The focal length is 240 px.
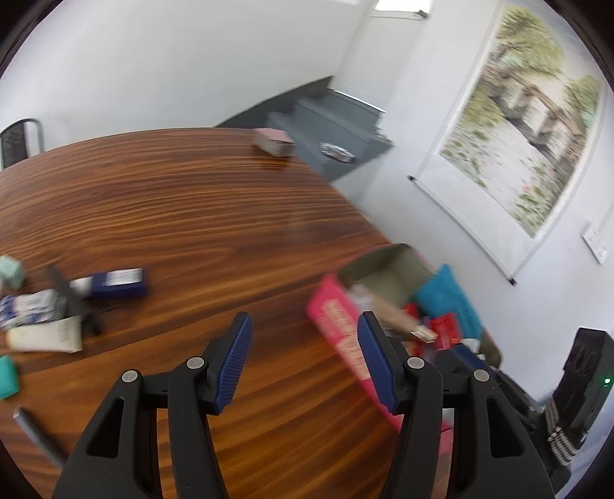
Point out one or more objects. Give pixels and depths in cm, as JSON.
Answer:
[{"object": "pink box", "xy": [338, 323], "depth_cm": 22.4}]

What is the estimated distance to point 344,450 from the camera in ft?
0.53

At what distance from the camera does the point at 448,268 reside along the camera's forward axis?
0.24 metres

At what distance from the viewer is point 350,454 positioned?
158 millimetres

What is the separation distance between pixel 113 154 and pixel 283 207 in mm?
416

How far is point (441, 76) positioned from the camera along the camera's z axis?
2.804 feet

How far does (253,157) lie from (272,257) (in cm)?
31.9

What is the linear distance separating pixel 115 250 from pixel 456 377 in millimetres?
335

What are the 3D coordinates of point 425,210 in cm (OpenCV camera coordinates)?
(67.5, -25.3, 117.0)

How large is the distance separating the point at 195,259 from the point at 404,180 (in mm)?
1310

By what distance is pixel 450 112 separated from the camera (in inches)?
35.07

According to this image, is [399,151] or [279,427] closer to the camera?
[279,427]

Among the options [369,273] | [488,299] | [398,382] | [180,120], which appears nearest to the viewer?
[398,382]

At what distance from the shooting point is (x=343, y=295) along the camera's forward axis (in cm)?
21.3

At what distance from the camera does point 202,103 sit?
53.44 inches

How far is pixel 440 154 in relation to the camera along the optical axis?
101.6 centimetres

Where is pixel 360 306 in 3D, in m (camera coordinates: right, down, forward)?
(0.053, 0.047, 0.212)

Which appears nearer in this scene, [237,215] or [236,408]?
[236,408]
